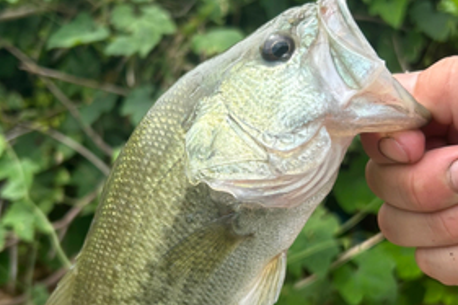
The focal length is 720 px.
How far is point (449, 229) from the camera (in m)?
0.418
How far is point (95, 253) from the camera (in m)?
0.390
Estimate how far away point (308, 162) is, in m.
0.348
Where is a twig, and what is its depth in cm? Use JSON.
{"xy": [62, 75], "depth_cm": 69.9}
